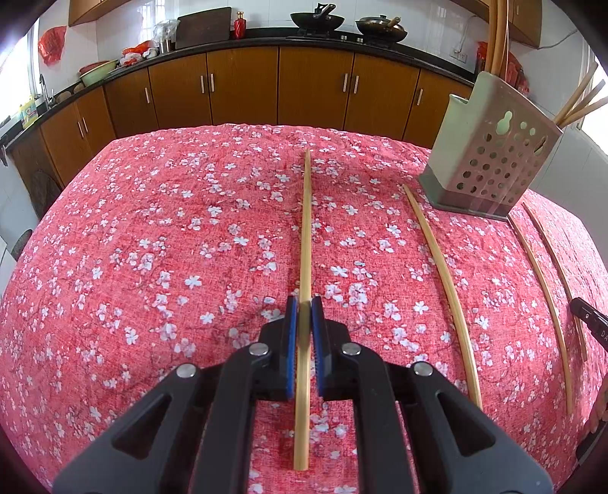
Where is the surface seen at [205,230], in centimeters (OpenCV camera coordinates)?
(-7.3, -1.3, 16.5)

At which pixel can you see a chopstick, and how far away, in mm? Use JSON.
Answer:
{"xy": [306, 228], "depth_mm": 166}

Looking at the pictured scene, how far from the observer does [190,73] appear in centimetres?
89.2

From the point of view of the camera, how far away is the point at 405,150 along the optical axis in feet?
0.88

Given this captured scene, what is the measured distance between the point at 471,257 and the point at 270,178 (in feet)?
0.65

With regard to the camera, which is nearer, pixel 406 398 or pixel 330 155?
pixel 406 398

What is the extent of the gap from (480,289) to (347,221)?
0.13m

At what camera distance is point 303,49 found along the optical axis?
2.806 feet

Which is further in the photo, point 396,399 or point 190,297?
point 190,297

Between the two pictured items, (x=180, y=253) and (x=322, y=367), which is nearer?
(x=322, y=367)

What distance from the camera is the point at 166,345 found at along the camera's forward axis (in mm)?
109

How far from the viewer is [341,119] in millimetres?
1185

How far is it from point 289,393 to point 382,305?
0.09m

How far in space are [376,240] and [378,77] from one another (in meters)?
1.25

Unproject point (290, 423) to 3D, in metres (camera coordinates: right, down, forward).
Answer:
(-0.007, 0.086, 0.091)

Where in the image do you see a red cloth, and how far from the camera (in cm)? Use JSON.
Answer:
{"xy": [160, 236], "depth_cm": 15.8}

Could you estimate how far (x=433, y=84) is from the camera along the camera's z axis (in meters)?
0.94

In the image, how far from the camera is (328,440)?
86 mm

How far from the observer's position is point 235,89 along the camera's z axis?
3.328 ft
